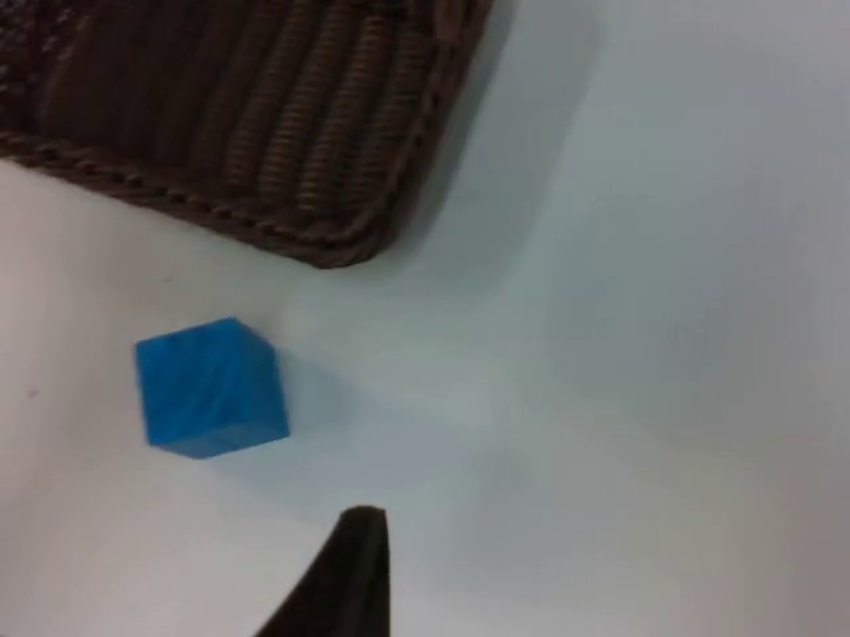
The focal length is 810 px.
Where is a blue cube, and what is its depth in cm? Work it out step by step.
Location: (207, 377)
Edges: (142, 400), (280, 377)
Apparent span = √((280 - 142)² + (400 - 377)²) = 140 px
Real span ≈ 6.6 cm
Distance from the camera = focal length · real span / apparent span = 810 · 6.6 / 140 = 38.2 cm
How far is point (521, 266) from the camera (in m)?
0.397
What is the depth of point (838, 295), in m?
0.366
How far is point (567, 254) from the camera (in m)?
0.394
